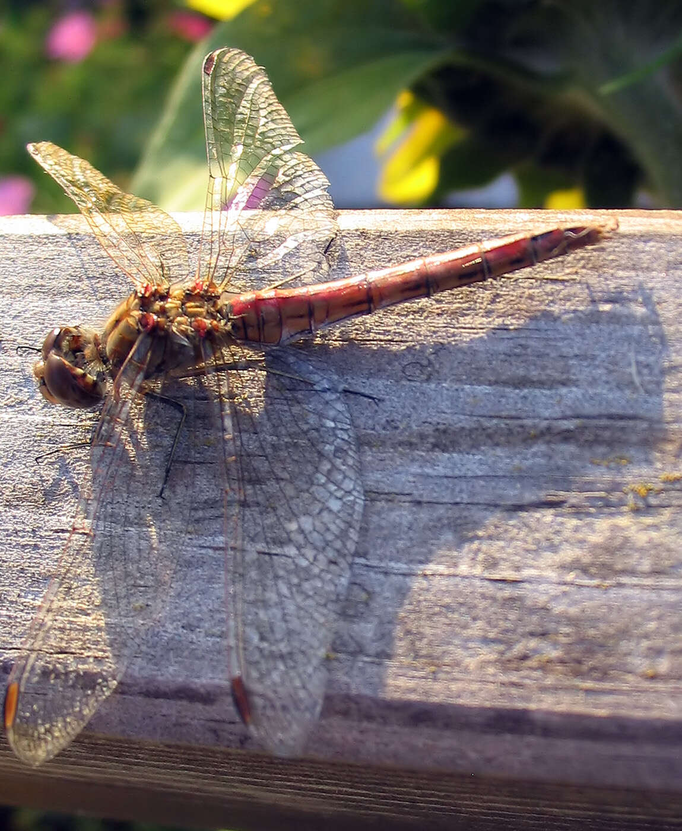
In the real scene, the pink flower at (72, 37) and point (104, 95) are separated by four centimetres, point to point.
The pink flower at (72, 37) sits seventy-nine centimetres from the camera.
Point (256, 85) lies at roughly forty-one centimetres from the camera.
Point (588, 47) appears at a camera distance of forty-five centimetres.
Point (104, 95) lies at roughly seventy-nine centimetres from the camera.
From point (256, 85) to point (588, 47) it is thirteen centimetres.
